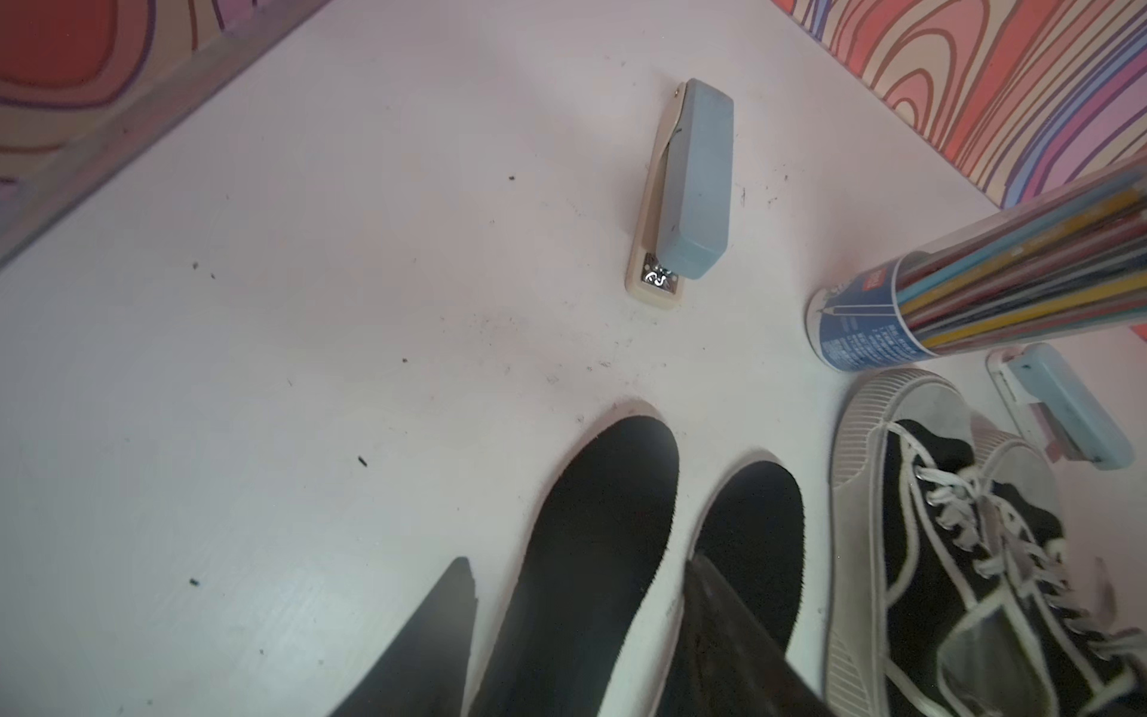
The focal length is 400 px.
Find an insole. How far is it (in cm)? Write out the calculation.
Location: (599, 536)
Opposite edges: (525, 554), (644, 595)
Span in the image = √((644 − 525)² + (595 − 554)²) = 126 px
Real span ≈ 7.6 cm
Depth = focal length × real span / span in the image = 400 × 7.6 / 126 = 24.1 cm
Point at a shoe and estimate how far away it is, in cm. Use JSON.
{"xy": [926, 618], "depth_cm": 22.6}
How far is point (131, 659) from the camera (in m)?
0.174
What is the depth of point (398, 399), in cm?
22.5
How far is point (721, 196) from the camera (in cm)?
24.2
